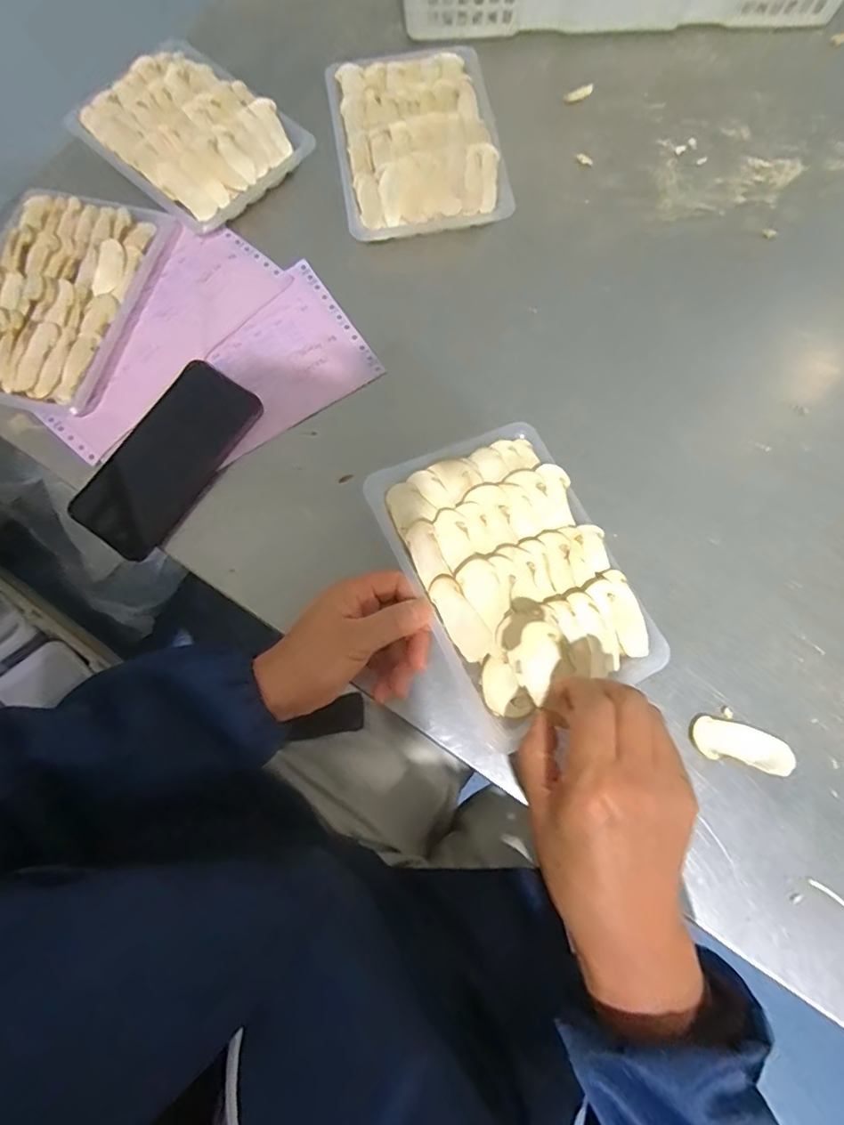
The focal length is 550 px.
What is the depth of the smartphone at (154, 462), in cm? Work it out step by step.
Opposite edges: (235, 381), (101, 540)
True span across the line of sight ≈ 16.8 cm
Span in pixels = √((235 − 101)² + (540 − 381)²) = 208 px
Depth = focal length × true span / span in pixels = 550 × 16.8 / 208 = 44.4 cm
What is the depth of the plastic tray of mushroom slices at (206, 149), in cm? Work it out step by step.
Opposite edges: (121, 74), (263, 196)
True span across the line of sight ≈ 17.4 cm
Span in pixels = √((263 − 121)² + (196 − 74)²) = 187 px
Depth = focal length × true span / span in pixels = 550 × 17.4 / 187 = 51.2 cm
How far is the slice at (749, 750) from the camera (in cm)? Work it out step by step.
Opposite edges: (689, 732), (796, 759)
True span across the line of sight ≈ 7.6 cm
Span in pixels = √((796 − 689)² + (759 − 732)²) = 110 px
Depth = focal length × true span / span in pixels = 550 × 7.6 / 110 = 38.0 cm
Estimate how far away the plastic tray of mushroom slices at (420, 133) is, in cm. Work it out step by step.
Opposite edges: (406, 54), (434, 232)
True span across the line of sight ≈ 16.7 cm
Span in pixels = √((434 − 406)² + (232 − 54)²) = 180 px
Depth = focal length × true span / span in pixels = 550 × 16.7 / 180 = 51.0 cm
